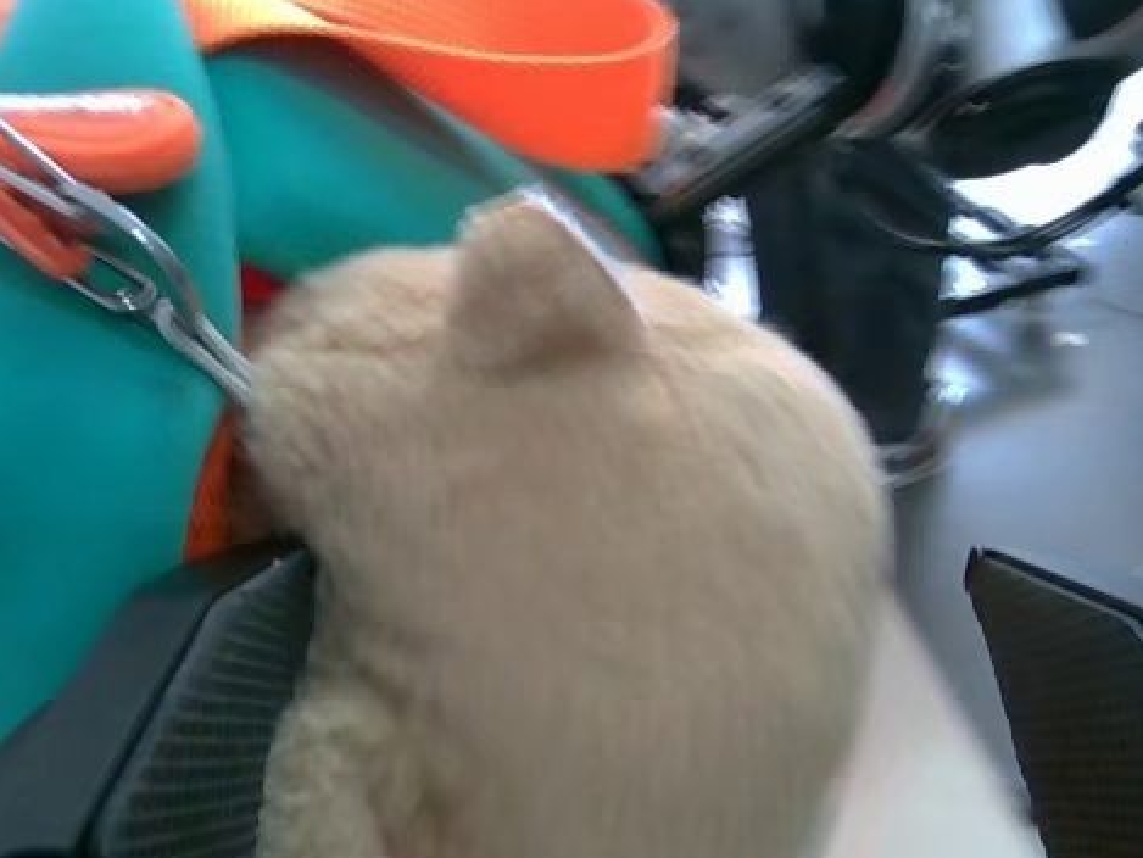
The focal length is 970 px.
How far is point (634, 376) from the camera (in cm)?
9.3
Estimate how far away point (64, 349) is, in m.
0.088
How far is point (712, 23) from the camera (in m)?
0.267
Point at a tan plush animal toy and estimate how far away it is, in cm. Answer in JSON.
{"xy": [569, 652], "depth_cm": 9.2}
